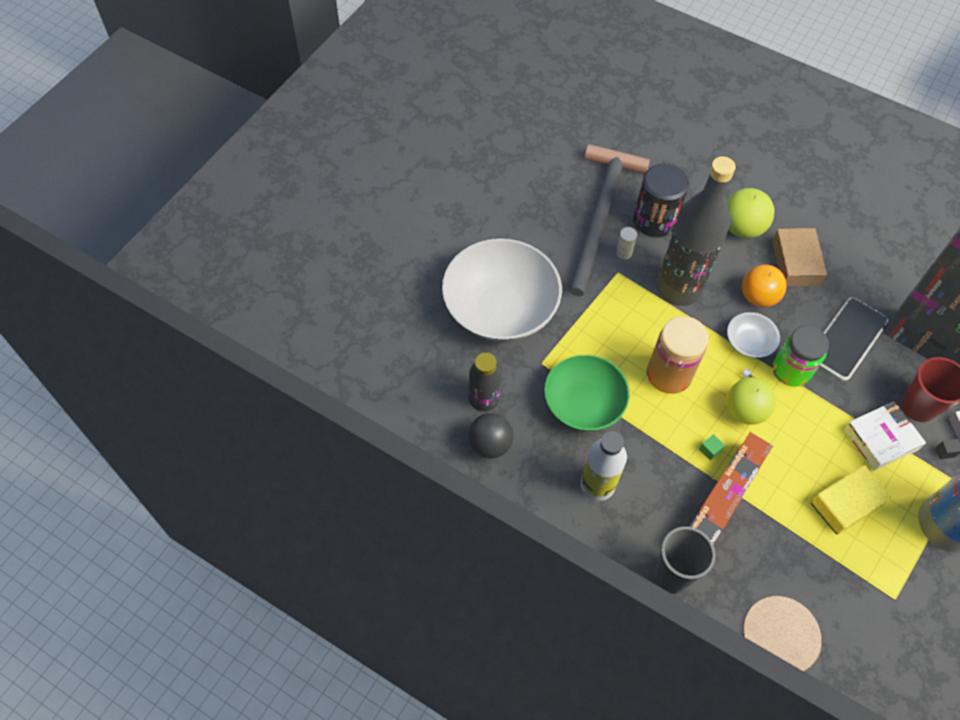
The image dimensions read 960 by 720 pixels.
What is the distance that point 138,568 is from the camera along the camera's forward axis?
225.4 cm

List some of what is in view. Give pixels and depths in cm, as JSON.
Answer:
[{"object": "hammer", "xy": [602, 208], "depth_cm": 161.3}, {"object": "block", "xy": [948, 449], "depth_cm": 140.9}]

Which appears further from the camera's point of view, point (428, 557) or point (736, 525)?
point (736, 525)

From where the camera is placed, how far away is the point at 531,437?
1435 mm

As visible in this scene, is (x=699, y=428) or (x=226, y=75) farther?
(x=226, y=75)

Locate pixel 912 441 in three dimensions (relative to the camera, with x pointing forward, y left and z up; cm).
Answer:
(140.9, -63.7, -12.0)

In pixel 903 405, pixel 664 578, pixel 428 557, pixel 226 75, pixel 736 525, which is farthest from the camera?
pixel 226 75

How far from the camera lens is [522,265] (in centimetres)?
155.7

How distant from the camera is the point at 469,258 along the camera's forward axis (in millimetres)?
1542

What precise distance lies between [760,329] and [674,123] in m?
0.450

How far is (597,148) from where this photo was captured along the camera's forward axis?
5.496 feet

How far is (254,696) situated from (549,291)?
47.55 inches

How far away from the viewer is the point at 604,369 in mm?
1467

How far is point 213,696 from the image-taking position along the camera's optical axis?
2.119 meters

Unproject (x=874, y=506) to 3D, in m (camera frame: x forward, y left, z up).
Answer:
(1.350, -0.557, -0.207)

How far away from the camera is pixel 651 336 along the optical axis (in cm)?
152.0

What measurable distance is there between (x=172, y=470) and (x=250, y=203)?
0.467 m

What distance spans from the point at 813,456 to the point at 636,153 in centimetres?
62.3
